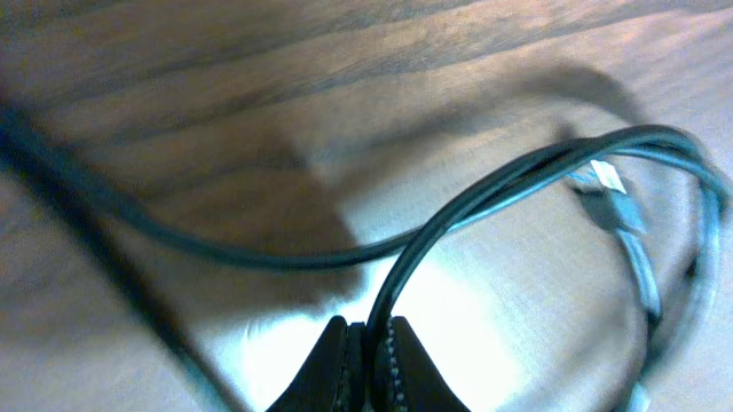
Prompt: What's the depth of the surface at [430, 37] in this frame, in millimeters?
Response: The surface at [430, 37] sits about 95 mm away.

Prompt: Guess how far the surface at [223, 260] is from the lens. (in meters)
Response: 0.095 m from the camera.

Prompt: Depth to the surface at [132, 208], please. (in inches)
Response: It's 3.4 in away.

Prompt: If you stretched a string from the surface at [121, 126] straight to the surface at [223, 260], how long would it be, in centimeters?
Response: The distance is about 3.8 cm.

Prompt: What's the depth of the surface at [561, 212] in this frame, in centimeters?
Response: 12.1 cm or so.

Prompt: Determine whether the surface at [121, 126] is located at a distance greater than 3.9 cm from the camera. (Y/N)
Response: Y

